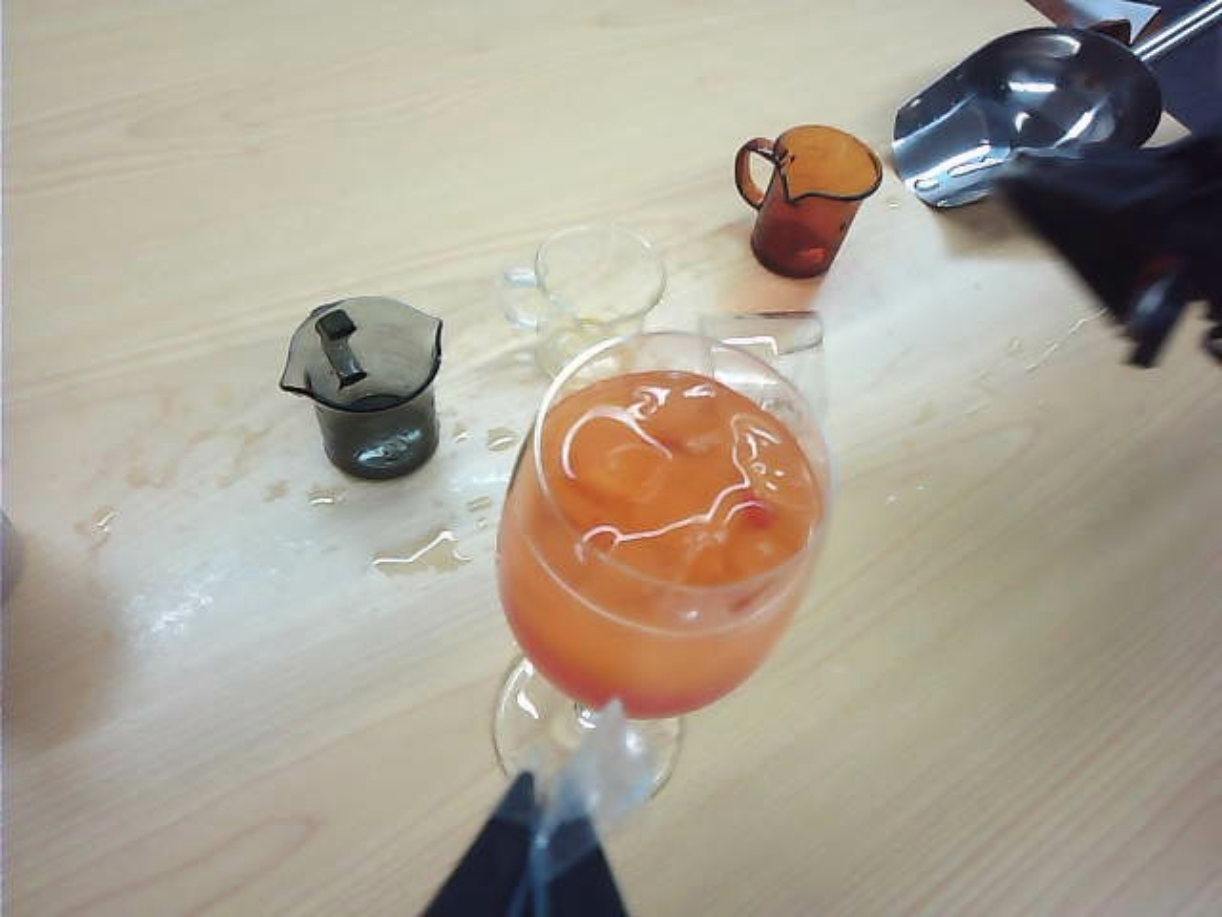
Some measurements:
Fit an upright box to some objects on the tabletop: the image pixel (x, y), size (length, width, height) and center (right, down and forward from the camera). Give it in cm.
- wine glass: [663, 526], [6.9, 6.5, 20.2], [0.2, 5.6, 26.0] cm

